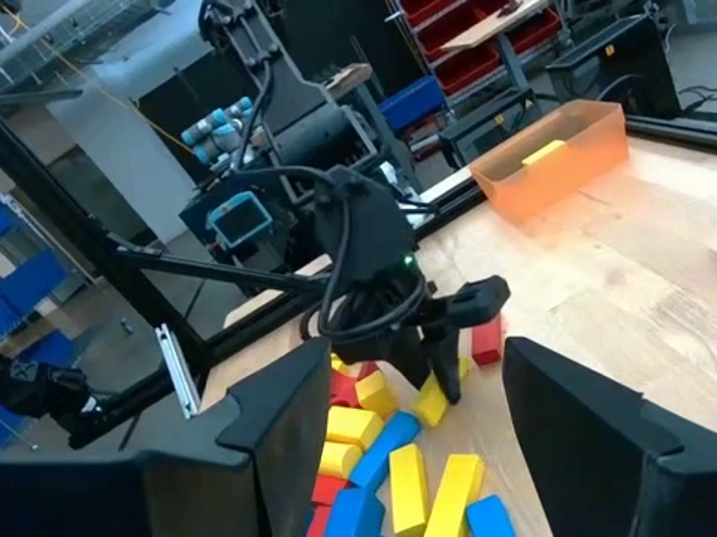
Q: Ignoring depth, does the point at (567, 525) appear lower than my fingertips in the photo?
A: yes
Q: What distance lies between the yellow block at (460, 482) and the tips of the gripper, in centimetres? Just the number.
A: 28.2
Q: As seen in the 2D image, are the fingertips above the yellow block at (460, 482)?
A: yes
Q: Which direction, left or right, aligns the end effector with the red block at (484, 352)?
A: right
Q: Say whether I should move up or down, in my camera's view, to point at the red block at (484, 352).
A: down
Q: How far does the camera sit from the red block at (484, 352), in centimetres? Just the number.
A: 44.8
